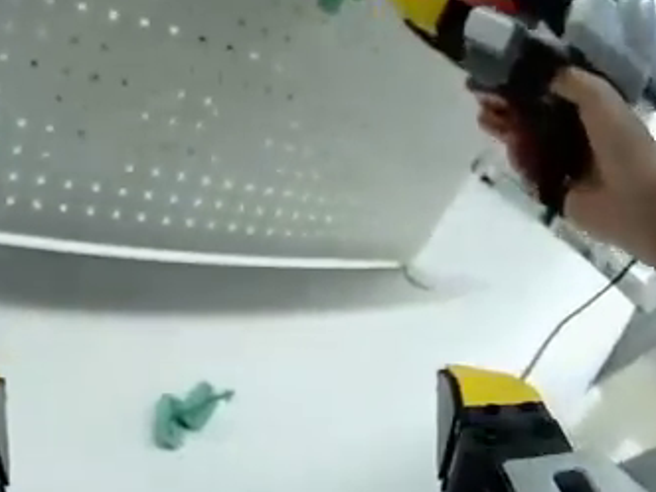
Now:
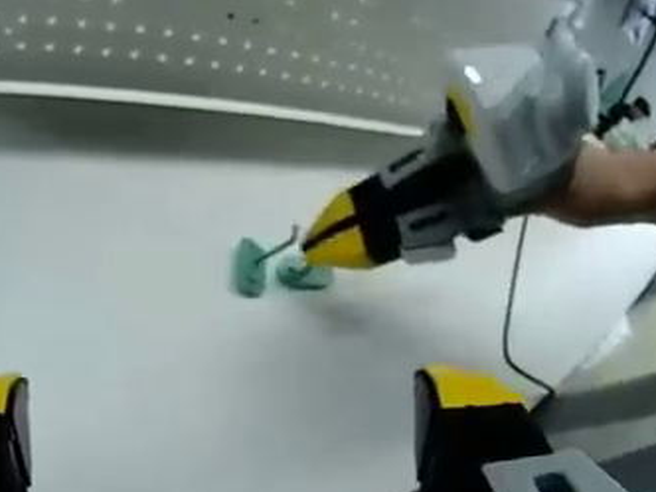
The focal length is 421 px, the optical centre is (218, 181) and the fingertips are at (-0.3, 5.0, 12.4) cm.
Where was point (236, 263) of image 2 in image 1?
[157, 419]
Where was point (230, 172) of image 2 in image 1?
[153, 326]
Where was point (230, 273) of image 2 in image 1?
[151, 429]
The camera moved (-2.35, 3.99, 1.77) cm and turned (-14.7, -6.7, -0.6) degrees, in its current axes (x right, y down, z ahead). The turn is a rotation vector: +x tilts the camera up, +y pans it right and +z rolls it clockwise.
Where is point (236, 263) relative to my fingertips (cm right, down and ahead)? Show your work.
In image 1: (157, 419)
Lens distortion: too large to triangulate
Depth ≈ 28.1 cm
Right of the camera = (x - centre x) × depth / focal length = (236 - 218) × 28.1 / 421 = 1.2 cm
Down from the camera = (y - centre y) × depth / focal length = (263 - 181) × 28.1 / 421 = 5.5 cm
Offset = (right, down, depth) - fingertips = (1.2, 5.5, 28.1) - (-0.3, 5.0, 12.4) = (1.5, 0.5, 15.7) cm
Would closing now pinch that exact spot? no
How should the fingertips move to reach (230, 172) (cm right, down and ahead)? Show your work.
In image 1: (153, 326)
Lens distortion: too large to triangulate
Depth ≈ 36.1 cm
Right of the camera = (x - centre x) × depth / focal length = (230 - 218) × 36.1 / 421 = 1.0 cm
Down from the camera = (y - centre y) × depth / focal length = (172 - 181) × 36.1 / 421 = -0.8 cm
Offset = (right, down, depth) - fingertips = (1.0, -0.8, 36.1) - (-0.3, 5.0, 12.4) = (1.3, -5.8, 23.7) cm
Would closing now pinch that exact spot? no
